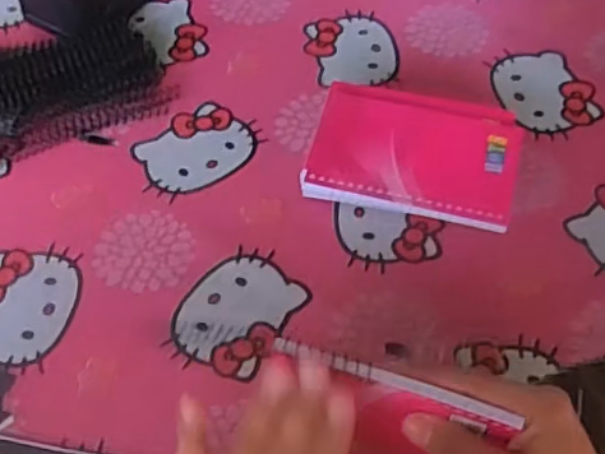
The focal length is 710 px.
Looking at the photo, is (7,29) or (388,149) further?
(7,29)

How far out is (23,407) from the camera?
1.461 feet

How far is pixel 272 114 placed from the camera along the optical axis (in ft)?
1.824

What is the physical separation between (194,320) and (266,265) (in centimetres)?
5.9

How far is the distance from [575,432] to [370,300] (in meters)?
0.163

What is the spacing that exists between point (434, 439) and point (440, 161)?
18.1cm

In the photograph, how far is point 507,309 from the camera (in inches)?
18.04

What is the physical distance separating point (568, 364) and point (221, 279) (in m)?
0.230

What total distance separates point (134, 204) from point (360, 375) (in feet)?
0.779

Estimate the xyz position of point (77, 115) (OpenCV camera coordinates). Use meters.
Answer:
(-0.174, -0.087, 0.563)

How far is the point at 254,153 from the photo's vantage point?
53.9 cm

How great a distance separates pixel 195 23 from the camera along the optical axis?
24.16 inches

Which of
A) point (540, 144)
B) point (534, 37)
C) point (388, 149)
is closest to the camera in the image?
point (388, 149)

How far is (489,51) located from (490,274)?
0.206 meters

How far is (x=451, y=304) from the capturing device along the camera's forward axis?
0.464m

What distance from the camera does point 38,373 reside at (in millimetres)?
458

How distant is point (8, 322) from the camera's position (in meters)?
0.478

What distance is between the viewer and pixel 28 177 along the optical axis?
539 mm

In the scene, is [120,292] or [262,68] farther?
[262,68]

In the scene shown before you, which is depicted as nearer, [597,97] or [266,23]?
[597,97]

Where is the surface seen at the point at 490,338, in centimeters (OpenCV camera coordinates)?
(12.0, 7.1, 44.9)

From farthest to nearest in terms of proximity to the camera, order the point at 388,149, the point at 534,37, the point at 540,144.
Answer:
the point at 534,37
the point at 540,144
the point at 388,149

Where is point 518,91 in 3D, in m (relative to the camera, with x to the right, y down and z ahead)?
(0.171, -0.108, 0.553)
